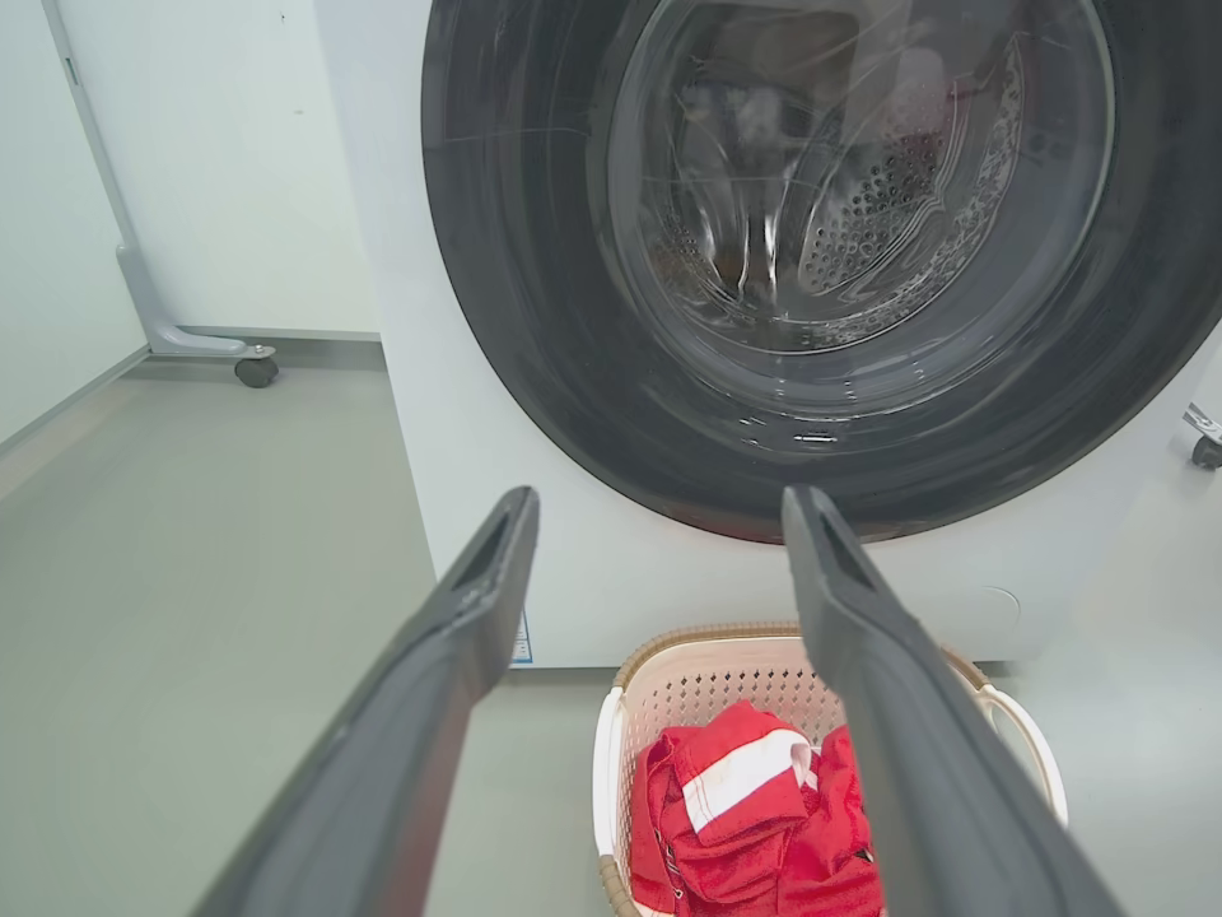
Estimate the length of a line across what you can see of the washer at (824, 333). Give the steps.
Physical span ≈ 54.3 cm
Edges: (382, 333), (1218, 333)
Span in pixels = 1218 - 382 = 836 px
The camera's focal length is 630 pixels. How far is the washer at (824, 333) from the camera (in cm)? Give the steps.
Depth = focal length * physical span / span in pixels = 630 * 54.3 / 836 = 40.9 cm
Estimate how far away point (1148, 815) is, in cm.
55.7
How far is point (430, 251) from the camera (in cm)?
37.8
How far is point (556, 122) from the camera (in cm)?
34.0
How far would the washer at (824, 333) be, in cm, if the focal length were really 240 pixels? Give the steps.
Depth = focal length * physical span / span in pixels = 240 * 54.3 / 836 = 15.6 cm
